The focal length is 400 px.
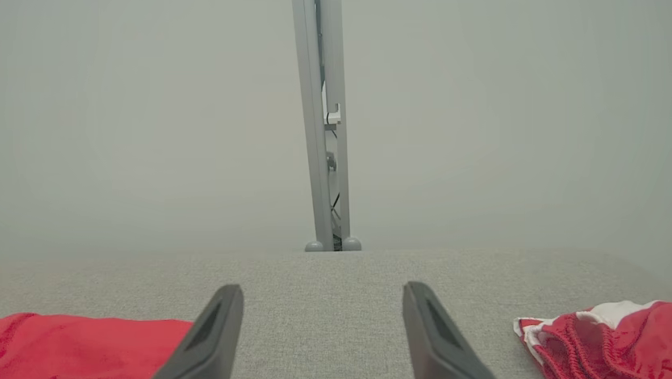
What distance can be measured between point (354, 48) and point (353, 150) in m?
0.168

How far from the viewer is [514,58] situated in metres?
0.700

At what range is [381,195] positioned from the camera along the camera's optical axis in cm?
78.7

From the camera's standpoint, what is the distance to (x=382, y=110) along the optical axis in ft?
2.425

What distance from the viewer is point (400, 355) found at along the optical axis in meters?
0.311

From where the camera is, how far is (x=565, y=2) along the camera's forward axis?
670 millimetres

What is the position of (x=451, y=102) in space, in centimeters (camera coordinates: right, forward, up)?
(19.5, 72.6, 14.6)

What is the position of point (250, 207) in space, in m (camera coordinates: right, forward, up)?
(-0.174, 0.798, -0.035)

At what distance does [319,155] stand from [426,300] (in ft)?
2.225

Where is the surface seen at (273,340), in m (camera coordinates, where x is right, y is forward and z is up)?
(-0.056, 0.334, -0.132)

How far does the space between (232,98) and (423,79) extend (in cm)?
33.1

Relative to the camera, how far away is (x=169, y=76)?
727 mm

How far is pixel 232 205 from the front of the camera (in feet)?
2.615

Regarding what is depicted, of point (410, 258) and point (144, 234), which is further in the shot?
point (144, 234)

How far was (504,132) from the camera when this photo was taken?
0.735m

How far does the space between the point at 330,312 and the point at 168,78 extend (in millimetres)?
555

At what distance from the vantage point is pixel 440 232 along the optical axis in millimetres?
802

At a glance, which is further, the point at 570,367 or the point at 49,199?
the point at 49,199

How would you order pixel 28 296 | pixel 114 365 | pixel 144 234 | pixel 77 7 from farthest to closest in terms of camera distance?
pixel 144 234 → pixel 77 7 → pixel 28 296 → pixel 114 365

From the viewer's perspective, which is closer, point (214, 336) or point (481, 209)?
point (214, 336)

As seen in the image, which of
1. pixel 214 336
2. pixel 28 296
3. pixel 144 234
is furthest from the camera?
pixel 144 234

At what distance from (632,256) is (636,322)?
2.014 ft

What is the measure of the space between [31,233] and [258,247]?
19.68 inches
